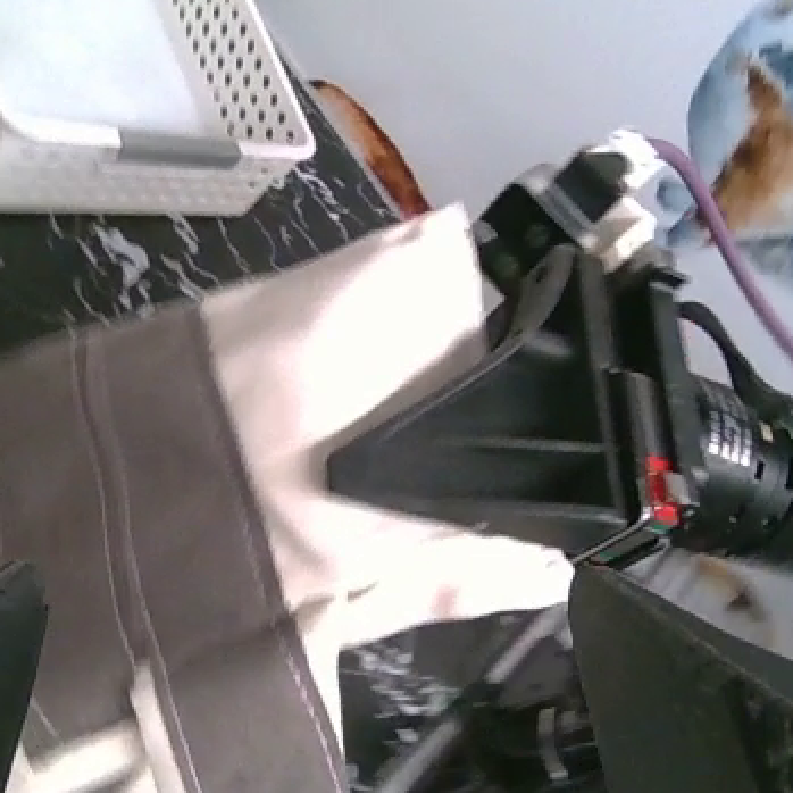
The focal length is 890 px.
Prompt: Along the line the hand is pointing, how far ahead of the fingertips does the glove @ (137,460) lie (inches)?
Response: Approx. 3.2 in.

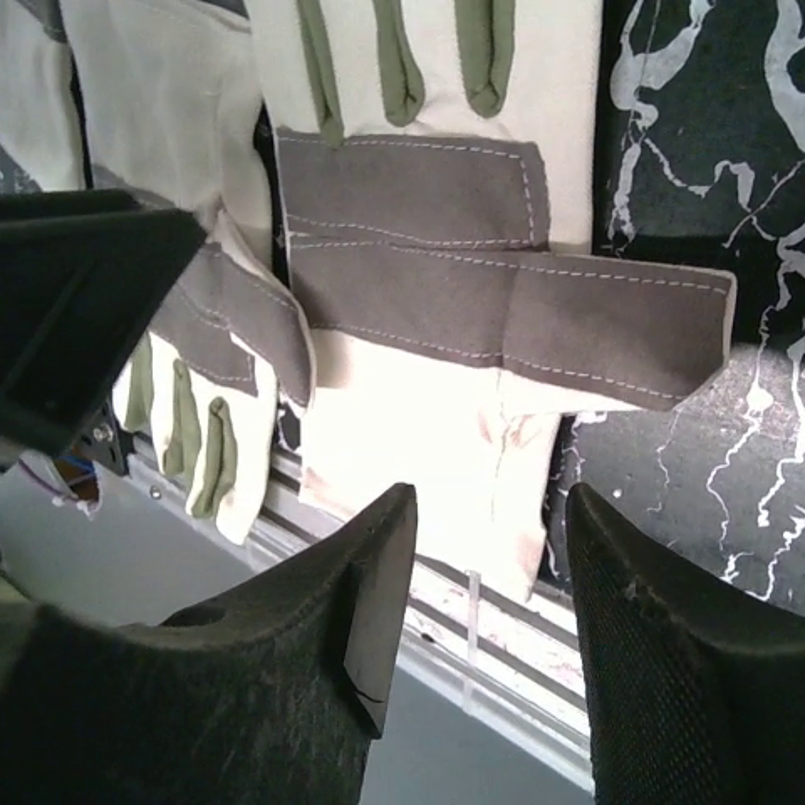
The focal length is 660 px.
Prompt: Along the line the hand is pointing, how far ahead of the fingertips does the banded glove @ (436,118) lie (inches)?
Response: Approx. 4.6 in.

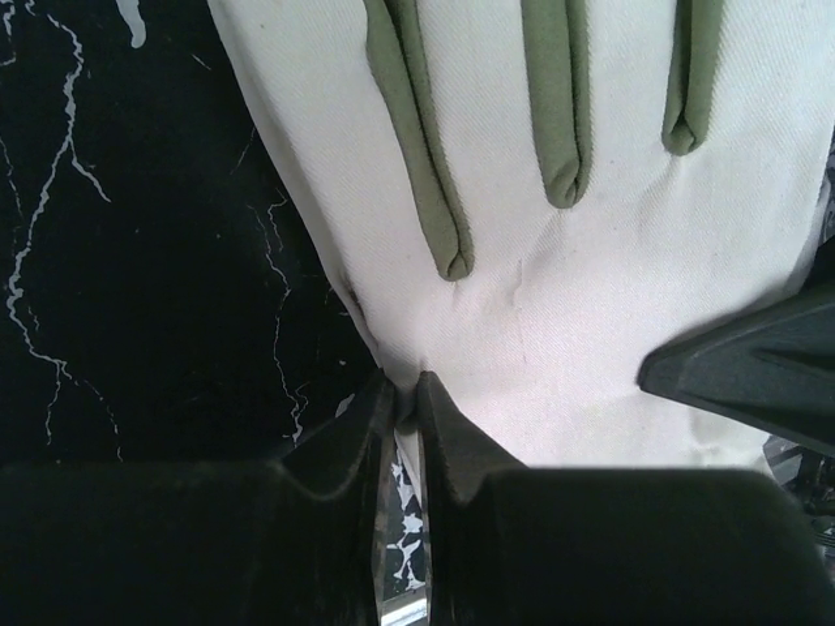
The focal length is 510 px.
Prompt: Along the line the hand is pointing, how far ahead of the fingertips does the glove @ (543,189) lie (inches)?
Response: Approx. 1.2 in.

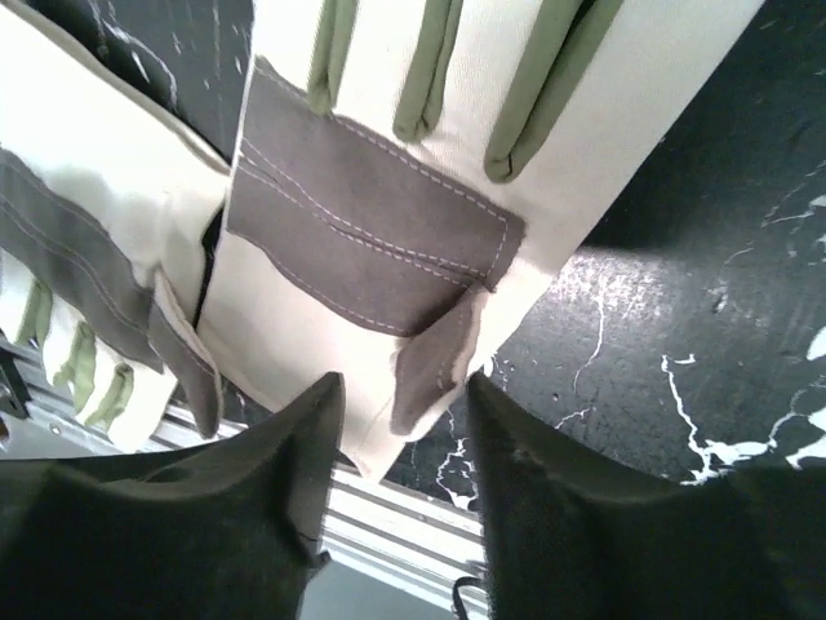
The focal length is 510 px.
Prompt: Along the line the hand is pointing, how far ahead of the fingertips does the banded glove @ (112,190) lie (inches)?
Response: Approx. 4.7 in.

